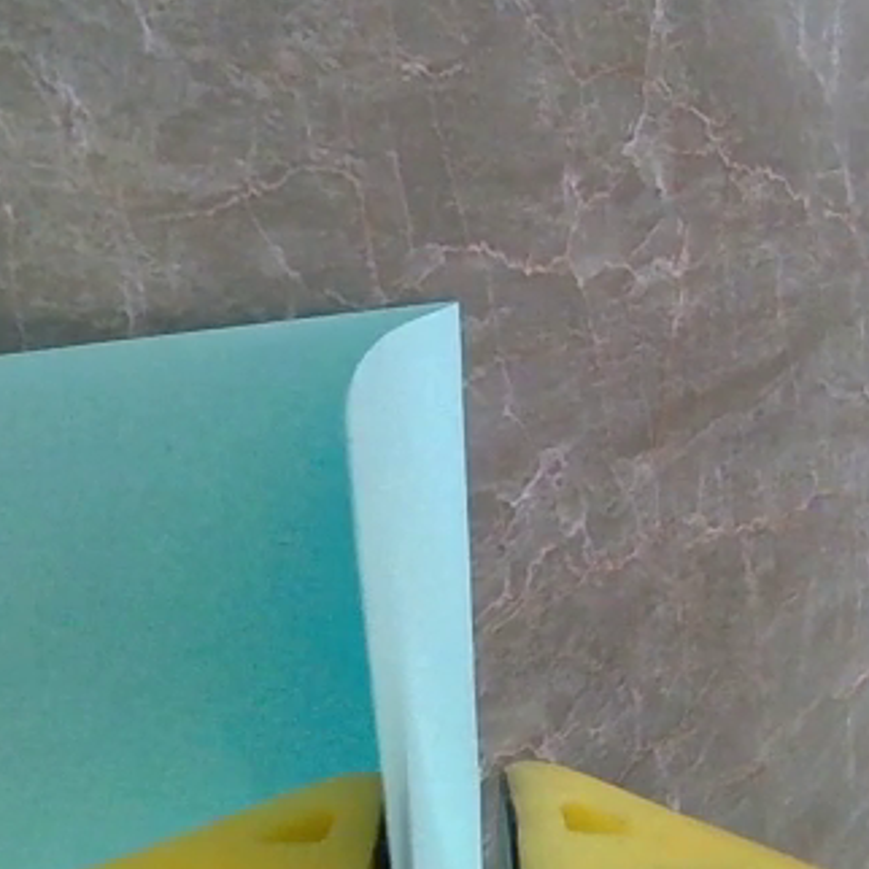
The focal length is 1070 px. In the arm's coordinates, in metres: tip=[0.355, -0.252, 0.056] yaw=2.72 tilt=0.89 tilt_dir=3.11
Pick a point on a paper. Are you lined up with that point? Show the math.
Paper: pixel (14, 616)
Going straight down, the gripper lands at: (199, 709)
Offset right in the picture: about -0.019 m
Offset up in the picture: about 0.016 m
Picture right, in the arm's axes = (cos(yaw), sin(yaw)) = (cos(2.72), sin(2.72)) = (-0.912, 0.409)
Picture up, in the arm's axes = (-sin(yaw), cos(yaw)) = (-0.409, -0.912)
Move = offset right * picture right + offset up * picture up = -0.019 * (-0.912, 0.409) + 0.016 * (-0.409, -0.912) = (0.011, -0.022) m
Goal = tip + move = (0.355, -0.252) + (0.011, -0.022) = (0.366, -0.274) m
Length of the move = sqrt(0.011^2 + (-0.022)^2) = 0.025 m
Lined up (within 0.02 m)? 0.025 >= 0.02, so no
